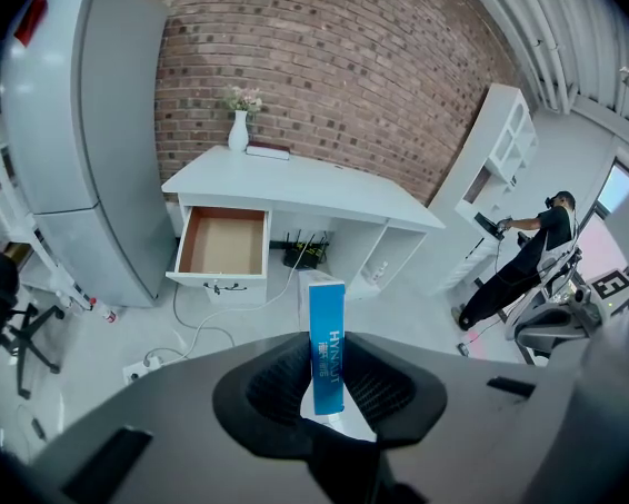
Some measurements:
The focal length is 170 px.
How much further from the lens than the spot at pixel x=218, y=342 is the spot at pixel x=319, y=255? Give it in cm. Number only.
64.5
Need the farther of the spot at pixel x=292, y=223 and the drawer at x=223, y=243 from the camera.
spot at pixel x=292, y=223
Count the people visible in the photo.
There is one person visible.
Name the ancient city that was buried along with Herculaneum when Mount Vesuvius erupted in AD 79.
Pompeii
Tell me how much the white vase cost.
can't tell from the photo
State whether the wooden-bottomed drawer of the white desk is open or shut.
open
